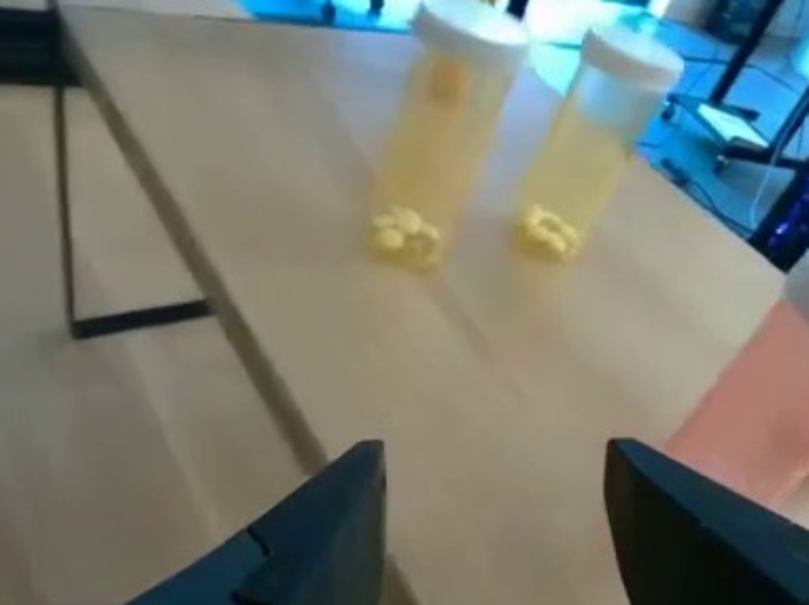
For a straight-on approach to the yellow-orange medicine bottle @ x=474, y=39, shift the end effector zero centimetres to the left and seven centimetres up.
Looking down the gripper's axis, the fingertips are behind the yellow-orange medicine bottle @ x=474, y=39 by six centimetres.
